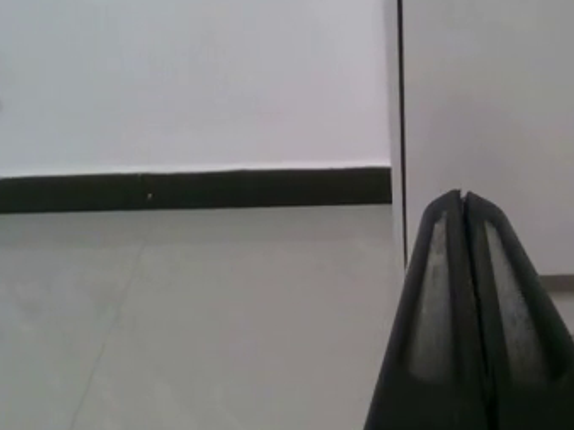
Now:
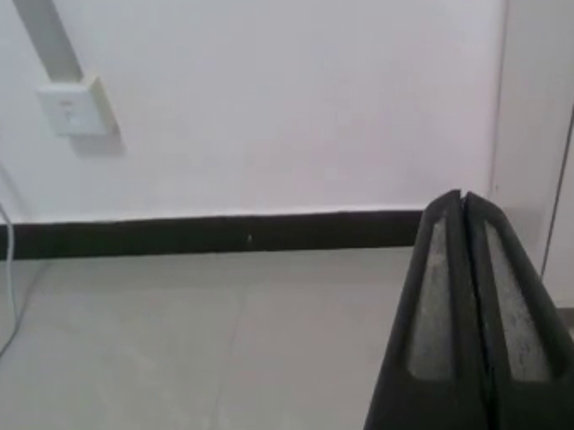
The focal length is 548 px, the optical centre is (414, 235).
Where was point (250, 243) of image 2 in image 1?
[144, 201]
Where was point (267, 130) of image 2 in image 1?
[144, 83]
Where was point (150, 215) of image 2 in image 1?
[37, 171]
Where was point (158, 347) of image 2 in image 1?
[40, 307]
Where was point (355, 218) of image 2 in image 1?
[250, 176]
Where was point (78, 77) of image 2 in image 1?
out of view
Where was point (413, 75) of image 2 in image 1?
[290, 25]
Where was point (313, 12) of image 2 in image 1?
out of view
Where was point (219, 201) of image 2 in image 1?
[107, 157]
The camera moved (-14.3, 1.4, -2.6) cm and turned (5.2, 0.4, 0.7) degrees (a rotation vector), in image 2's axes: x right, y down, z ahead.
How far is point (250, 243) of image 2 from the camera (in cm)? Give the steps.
Match in image 1: (144, 201)
Lens distortion: small
With the camera's turn undone = (144, 201) rotated by (-5.2, -0.4, -0.7) degrees = (139, 254)
Parallax in x = 139 - 250 = -111 px
Pixels from centre = 139 - 414 = -275 px
Depth = (focal length * move right - pixels from centre * move ahead) / parallax = (548 * (-14.3) - (-275) * (-2.6)) / (-111) = (-7836.4 - 715) / (-111) = -8551.4 / (-111) = 77.0 cm
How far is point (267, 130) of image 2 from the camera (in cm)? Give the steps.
Match in image 1: (144, 83)
Lens distortion: small
With the camera's turn undone = (144, 83) rotated by (-5.2, -0.4, -0.7) degrees = (143, 138)
Parallax in x = 143 - 267 = -124 px
Pixels from centre = 143 - 414 = -271 px
Depth = (focal length * move right - pixels from centre * move ahead) / parallax = (548 * (-14.3) - (-271) * (-2.6)) / (-124) = (-7836.4 - 704.6) / (-124) = -8541 / (-124) = 68.9 cm
